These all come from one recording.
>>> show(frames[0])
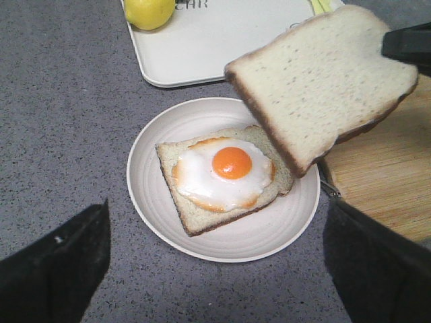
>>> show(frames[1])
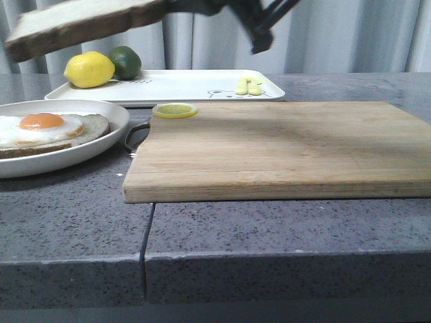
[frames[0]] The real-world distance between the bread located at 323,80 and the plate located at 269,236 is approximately 15.3 centimeters.
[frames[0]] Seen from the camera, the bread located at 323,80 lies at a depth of 26.6 centimeters.
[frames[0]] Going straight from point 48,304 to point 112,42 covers 46.6 centimeters.
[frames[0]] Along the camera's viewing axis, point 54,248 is 7.5 centimeters out.
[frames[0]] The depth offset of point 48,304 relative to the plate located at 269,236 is -24.7 centimeters.
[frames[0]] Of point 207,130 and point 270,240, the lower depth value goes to point 270,240.
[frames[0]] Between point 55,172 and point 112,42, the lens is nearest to point 55,172.
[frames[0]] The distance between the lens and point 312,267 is 31.2 centimeters.
